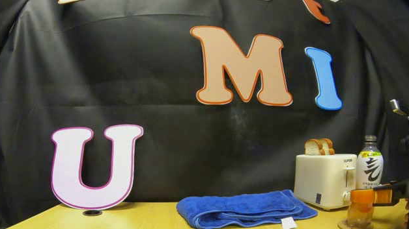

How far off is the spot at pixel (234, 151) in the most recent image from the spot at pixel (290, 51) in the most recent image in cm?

51.3 cm

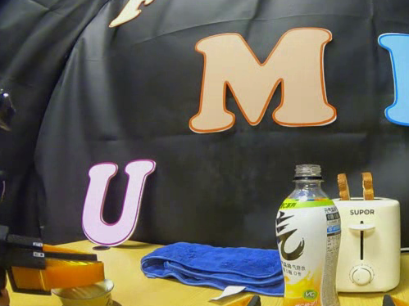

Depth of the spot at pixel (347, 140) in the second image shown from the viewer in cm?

59.1 cm

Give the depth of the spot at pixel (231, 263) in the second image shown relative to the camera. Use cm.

46.6 cm

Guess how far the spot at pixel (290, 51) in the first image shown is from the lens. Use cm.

76.2 cm

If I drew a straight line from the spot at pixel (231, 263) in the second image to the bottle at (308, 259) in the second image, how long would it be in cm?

28.8 cm

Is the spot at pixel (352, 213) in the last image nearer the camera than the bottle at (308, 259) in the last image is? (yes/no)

no

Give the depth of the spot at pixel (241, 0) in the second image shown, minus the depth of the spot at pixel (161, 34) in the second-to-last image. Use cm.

14.3 cm

